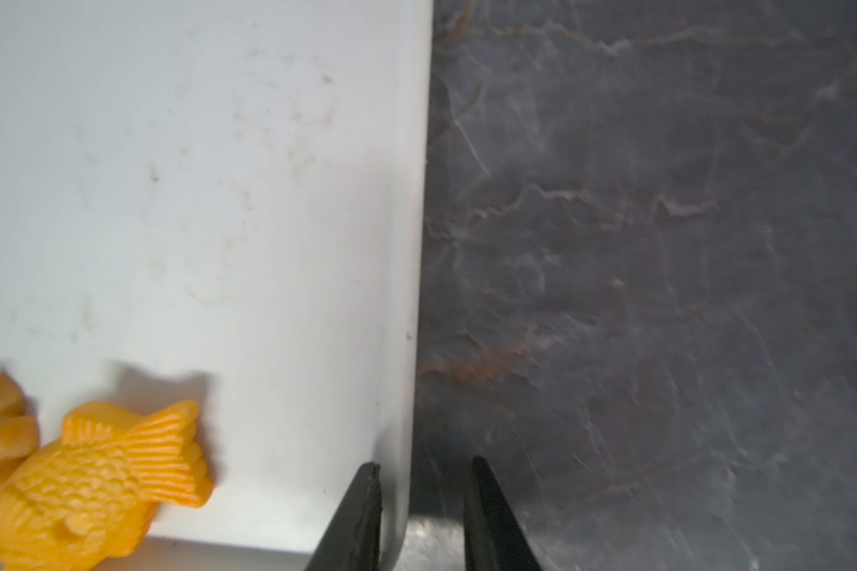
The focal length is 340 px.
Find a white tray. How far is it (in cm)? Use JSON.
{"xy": [181, 153], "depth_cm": 9.9}
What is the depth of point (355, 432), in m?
0.10
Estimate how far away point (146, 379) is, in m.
0.10
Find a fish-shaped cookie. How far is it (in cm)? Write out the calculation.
Location: (76, 505)
Edge pixels: (62, 430), (138, 544)
Apparent size = √((138 − 62)² + (544 − 430)²) = 137 px
Physical size ≈ 3.8 cm
Distance = focal length × physical size / apparent size = 340 × 3.8 / 137 = 9.4 cm
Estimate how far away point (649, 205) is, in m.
0.09
